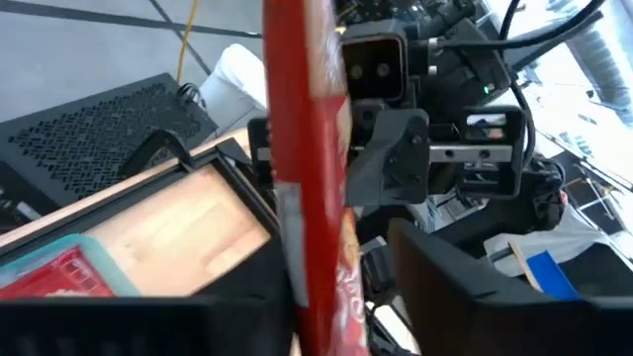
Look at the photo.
Prompt: What's the distance from my viewpoint to pixel column 436, row 161? Give it in inches.
Response: 8.0 inches

Prompt: Okay, pixel column 574, row 51 versus pixel column 8, row 171: which one's closer to the camera?
Response: pixel column 8, row 171

Prompt: Is pixel column 116, row 122 at less than 60 inches from the camera? Reply YES or NO.
Response: YES

Prompt: What's the depth to pixel column 227, row 148? Give it in inches.
Response: 23.1 inches

Prompt: Tell me the distance from the viewpoint to pixel column 246, row 71. Give it in inches.
Response: 56.5 inches

Prompt: Estimate the real-world distance between pixel column 436, row 161 and pixel column 116, row 122. Give it in inches.
Response: 32.6 inches

